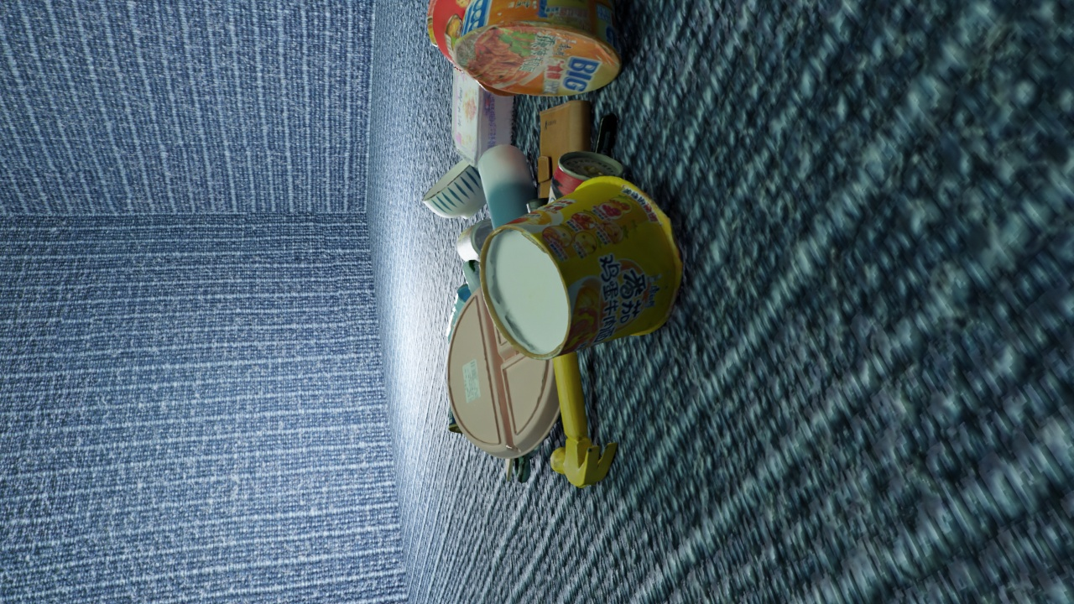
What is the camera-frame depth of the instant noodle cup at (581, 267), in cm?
61.4
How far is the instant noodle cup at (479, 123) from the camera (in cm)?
110.0
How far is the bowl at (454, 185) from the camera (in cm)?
117.6
